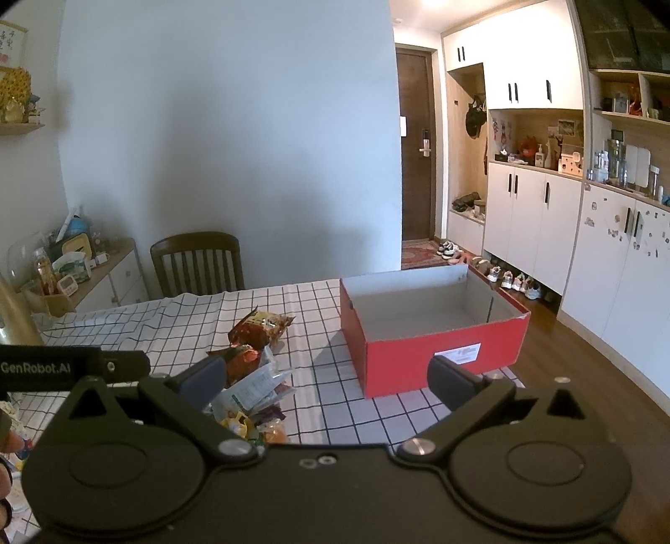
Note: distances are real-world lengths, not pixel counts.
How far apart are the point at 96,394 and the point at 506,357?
54.6 centimetres

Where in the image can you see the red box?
(435, 329)

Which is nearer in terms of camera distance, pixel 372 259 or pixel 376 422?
pixel 376 422

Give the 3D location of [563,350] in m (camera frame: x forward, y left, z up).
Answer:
(1.499, -1.453, -0.404)

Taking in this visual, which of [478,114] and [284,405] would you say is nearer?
[284,405]

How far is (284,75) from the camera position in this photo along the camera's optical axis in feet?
3.628

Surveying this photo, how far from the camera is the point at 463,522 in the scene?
35 mm

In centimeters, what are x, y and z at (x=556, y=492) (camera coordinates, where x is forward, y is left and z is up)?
(3.4, -4.0, -3.6)

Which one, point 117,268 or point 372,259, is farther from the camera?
point 372,259

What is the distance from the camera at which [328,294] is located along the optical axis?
0.764 m

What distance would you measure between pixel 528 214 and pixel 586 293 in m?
0.750

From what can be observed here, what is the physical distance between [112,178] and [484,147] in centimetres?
308.5

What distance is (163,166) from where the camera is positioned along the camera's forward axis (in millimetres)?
1158

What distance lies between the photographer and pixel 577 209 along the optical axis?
1.469 meters

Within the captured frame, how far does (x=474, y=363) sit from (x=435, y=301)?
0.685 ft

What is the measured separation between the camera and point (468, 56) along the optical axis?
2005 mm

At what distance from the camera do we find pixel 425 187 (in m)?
3.120

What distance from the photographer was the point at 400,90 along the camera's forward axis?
2.627m
